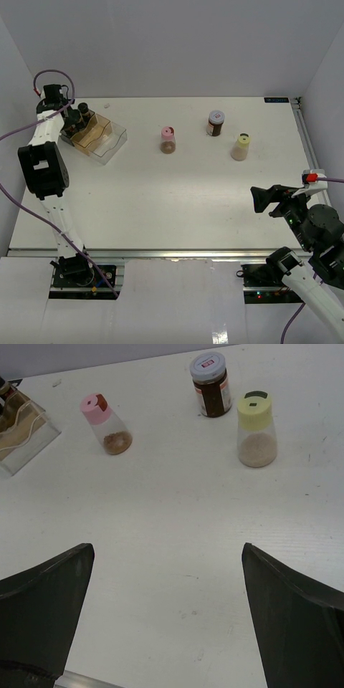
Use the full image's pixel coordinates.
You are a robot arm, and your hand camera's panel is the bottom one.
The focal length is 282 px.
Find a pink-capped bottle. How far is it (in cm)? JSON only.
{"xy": [108, 423], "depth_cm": 51.2}
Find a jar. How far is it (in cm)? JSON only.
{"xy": [210, 385], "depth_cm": 47.8}
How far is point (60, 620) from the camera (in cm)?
11.1
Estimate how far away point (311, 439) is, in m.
0.454
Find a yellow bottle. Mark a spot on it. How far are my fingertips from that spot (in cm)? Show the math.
Where the fingertips would meet: at (166, 551), depth ~ 14.9 cm
Yellow bottle: at (257, 430), depth ~ 39.4 cm
Ahead = object depth - fingertip depth = 39.4 - 14.9 = 24.5 cm
Right of the fingertips ~ 11.7 cm
Down from the fingertips ~ -14.3 cm
Straight-line distance = sqrt(ahead**2 + right**2 + down**2) = sqrt(24.5**2 + 11.7**2 + (-14.3)**2) = 30.7 cm
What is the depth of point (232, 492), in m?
0.449
